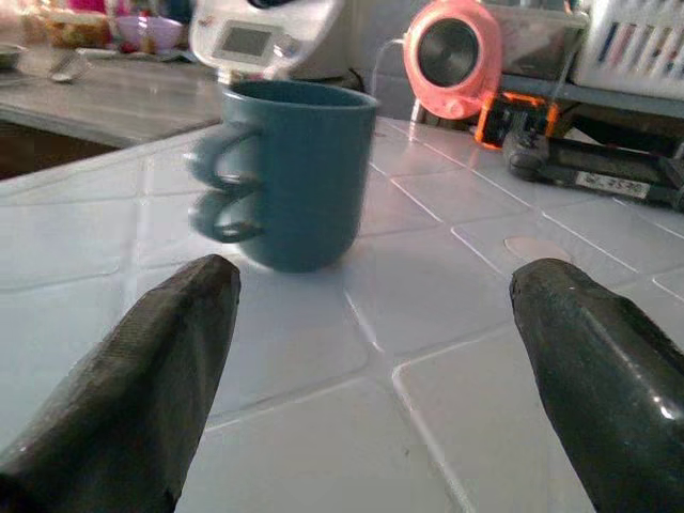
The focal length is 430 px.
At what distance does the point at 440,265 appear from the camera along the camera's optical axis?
262mm

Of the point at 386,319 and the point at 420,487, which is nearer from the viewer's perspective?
the point at 420,487

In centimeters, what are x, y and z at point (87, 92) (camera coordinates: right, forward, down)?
(-34.7, 58.7, -21.4)

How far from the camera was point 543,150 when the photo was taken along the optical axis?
0.420 m

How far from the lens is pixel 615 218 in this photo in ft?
1.206

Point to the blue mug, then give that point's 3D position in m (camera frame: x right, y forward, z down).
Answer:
[291,174], at (-0.022, 0.194, -0.033)

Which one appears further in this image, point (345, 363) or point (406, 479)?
point (345, 363)

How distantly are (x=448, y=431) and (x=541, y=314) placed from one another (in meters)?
0.086

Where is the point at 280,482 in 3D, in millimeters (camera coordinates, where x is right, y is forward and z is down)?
(-18, 131, 72)

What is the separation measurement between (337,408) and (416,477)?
3.6cm

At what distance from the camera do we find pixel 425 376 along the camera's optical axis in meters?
0.178

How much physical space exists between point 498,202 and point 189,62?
777 millimetres

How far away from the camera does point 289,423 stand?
0.150 m

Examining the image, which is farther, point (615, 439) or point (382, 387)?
point (382, 387)

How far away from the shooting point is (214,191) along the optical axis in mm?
186

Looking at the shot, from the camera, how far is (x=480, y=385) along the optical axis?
17.6 cm

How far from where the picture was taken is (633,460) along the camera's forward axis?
2.43 inches

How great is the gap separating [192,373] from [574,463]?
7.0 centimetres
